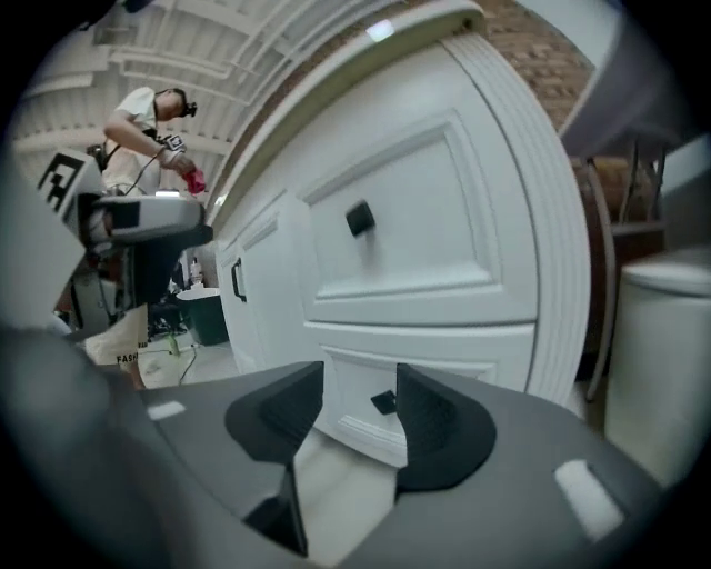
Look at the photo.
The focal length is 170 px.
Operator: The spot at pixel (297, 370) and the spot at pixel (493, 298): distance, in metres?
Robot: I'd say 0.149 m.
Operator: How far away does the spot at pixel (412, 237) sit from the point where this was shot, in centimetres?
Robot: The depth is 14.8 cm.
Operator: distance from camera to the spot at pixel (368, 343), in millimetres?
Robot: Close to 187 mm.
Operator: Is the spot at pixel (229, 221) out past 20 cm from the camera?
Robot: yes
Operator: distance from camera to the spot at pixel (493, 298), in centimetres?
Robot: Estimated at 11.3 cm.
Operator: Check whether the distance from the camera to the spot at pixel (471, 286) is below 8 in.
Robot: yes
